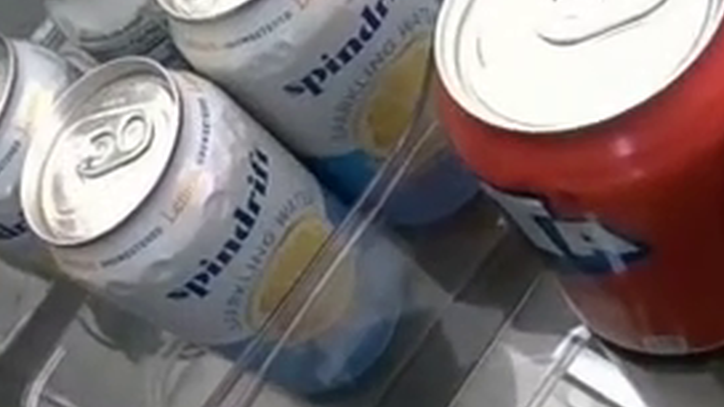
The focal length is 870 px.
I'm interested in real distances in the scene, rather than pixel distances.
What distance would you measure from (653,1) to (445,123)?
4.4 centimetres

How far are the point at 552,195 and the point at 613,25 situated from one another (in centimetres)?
3.2

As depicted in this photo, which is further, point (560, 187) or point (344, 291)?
point (344, 291)

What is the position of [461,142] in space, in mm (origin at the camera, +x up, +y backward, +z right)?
(12, -180, 20)

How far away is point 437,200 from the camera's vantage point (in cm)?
29.5

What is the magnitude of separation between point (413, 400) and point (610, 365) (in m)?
0.064

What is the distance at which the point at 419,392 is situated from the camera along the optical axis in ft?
0.951

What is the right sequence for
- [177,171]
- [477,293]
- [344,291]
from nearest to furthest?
[177,171]
[344,291]
[477,293]

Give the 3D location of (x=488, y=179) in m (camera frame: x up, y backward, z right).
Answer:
(0.004, -0.179, 0.025)

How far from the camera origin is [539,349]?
0.914 ft

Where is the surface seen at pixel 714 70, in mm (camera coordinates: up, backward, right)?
(22, -160, 60)

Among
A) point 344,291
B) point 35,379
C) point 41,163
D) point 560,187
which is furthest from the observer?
point 35,379

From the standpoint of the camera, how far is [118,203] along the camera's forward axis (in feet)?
0.693

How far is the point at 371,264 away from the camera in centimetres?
27.4

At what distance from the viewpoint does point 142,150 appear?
0.216 metres

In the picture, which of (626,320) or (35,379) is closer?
(626,320)

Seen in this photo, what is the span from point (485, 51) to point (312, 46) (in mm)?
64

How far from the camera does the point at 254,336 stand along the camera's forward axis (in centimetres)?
24.6

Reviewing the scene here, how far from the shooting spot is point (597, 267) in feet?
0.649

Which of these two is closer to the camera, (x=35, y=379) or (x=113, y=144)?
(x=113, y=144)

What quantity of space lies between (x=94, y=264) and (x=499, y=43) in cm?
11.2

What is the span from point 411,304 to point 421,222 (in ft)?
0.094

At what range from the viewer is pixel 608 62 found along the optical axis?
0.541 feet
